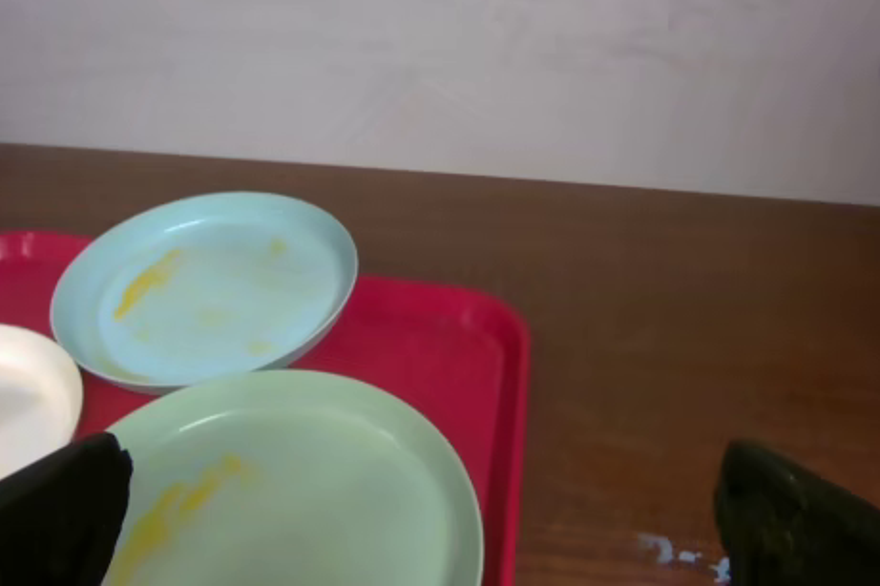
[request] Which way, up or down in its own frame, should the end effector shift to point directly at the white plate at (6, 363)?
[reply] down
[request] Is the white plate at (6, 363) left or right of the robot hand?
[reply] left
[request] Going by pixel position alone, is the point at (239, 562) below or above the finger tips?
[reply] below
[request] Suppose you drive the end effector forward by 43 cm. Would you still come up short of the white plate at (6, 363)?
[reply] no
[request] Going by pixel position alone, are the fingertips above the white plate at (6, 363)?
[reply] no
